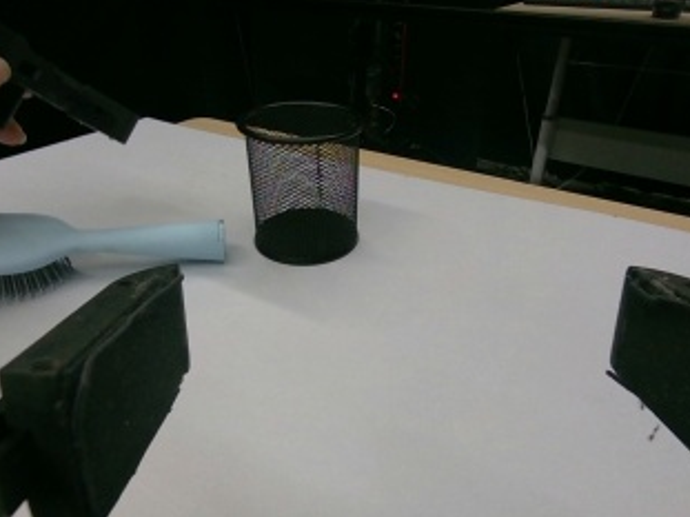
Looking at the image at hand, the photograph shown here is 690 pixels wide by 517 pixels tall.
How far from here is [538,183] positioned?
5.465 ft

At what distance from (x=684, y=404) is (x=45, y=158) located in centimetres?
62.2

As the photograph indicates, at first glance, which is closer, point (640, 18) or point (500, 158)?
point (640, 18)

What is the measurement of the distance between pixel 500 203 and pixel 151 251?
30.4cm

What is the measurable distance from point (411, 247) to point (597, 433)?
0.191 meters

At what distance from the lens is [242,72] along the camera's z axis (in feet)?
5.294

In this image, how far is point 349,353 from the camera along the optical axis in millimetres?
280

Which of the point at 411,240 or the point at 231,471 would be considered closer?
the point at 231,471

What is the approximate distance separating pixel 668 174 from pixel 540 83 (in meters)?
0.535

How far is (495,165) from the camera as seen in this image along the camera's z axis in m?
2.033

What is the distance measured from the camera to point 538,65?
1.691 metres

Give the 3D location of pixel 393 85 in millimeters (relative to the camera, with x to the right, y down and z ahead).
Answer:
(203, -715, 1979)

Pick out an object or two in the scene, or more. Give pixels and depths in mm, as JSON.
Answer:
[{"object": "brush", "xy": [21, 242], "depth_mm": 313}, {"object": "cup", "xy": [305, 183], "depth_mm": 323}]

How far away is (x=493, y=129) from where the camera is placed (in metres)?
1.901

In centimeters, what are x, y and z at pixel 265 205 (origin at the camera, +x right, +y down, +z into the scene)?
(-5.6, -3.8, 34.3)

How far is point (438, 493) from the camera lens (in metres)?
0.207

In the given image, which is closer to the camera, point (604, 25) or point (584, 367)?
point (584, 367)

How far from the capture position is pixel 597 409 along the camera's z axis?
0.244 m
